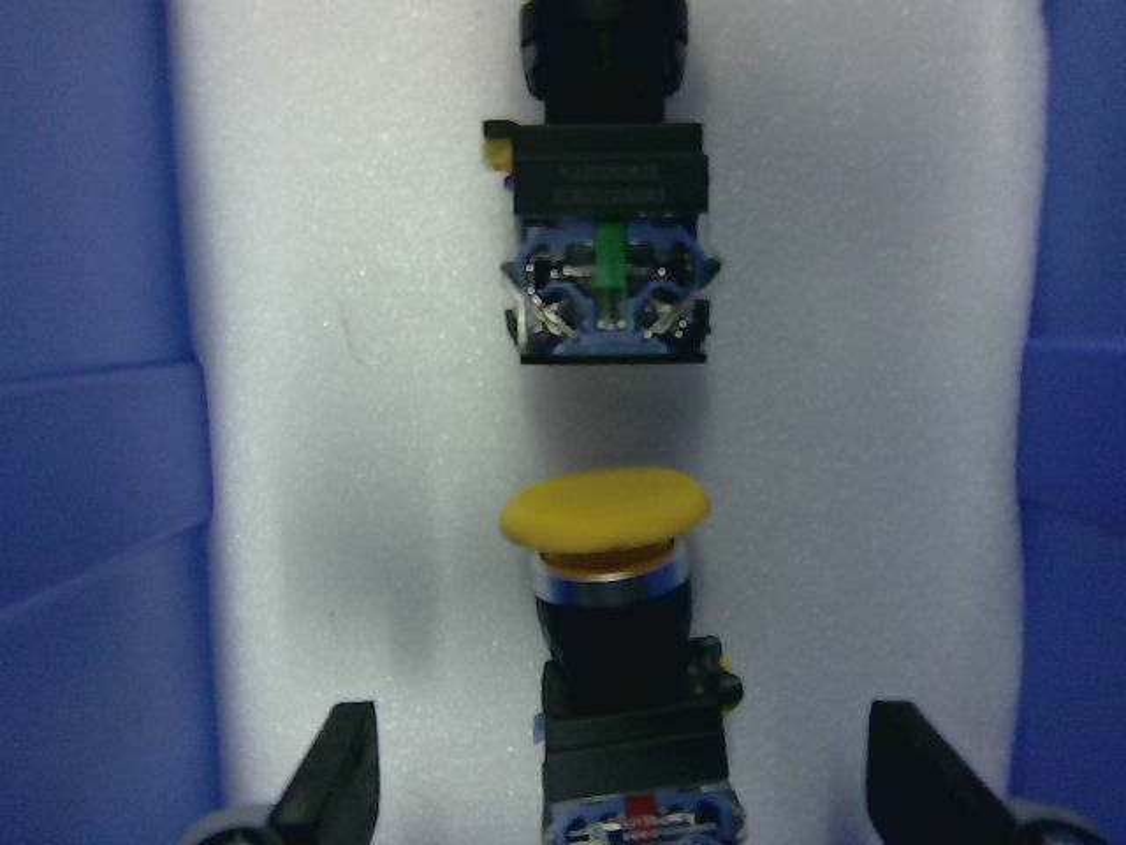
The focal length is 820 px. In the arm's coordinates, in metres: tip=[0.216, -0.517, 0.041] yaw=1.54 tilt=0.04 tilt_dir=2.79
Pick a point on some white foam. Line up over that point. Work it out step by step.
White foam: pixel (847, 423)
Where the gripper would land: (630, 718)
Error right in the picture ≈ 0.047 m
Error up in the picture ≈ 0.056 m
Picture right, in the arm's axes = (cos(yaw), sin(yaw)) = (cos(1.54), sin(1.54)) = (0.031, 1.000)
Picture up, in the arm's axes = (-sin(yaw), cos(yaw)) = (-1.000, 0.031)
Move = error right × picture right + error up × picture up = 0.047 × (0.031, 1.000) + 0.056 × (-1.000, 0.031) = (-0.055, 0.049) m
Goal = tip + move = (0.216, -0.517) + (-0.055, 0.049) = (0.161, -0.468) m
Length of the move = √((-0.055)² + 0.049²) = 0.074 m
Already lined up (within 0.02 m)? 0.074 ≥ 0.02, so no
